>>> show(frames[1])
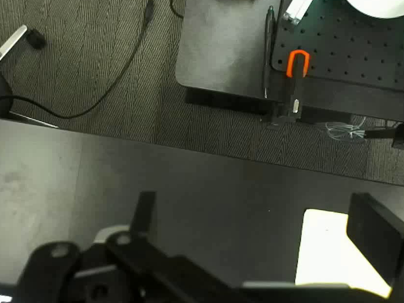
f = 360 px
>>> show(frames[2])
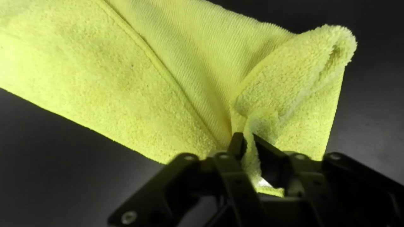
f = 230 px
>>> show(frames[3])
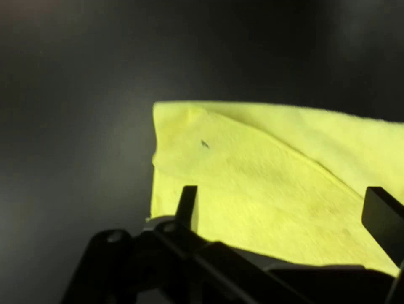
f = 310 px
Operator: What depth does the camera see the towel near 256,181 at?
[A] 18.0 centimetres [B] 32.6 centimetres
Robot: [B]
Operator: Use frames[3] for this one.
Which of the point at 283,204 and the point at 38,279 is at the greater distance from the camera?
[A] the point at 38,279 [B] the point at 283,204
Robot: [A]
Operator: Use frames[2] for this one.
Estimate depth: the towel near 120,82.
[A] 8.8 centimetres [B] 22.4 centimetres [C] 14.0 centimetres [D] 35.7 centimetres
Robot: [B]
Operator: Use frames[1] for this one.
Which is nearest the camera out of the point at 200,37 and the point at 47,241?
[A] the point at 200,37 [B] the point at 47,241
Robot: [A]
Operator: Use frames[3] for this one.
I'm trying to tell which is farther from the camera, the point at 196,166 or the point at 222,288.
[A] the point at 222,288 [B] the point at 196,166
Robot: [B]
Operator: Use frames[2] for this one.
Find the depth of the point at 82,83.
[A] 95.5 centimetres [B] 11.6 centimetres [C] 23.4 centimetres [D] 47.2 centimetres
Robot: [C]
